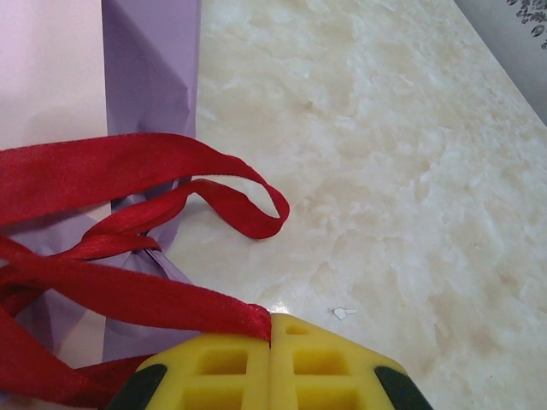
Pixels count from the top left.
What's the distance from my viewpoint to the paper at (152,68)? 0.157 m.
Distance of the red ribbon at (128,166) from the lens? 0.109 m.
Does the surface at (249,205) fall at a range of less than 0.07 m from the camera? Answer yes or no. No.
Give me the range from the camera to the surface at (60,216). 0.100 m.
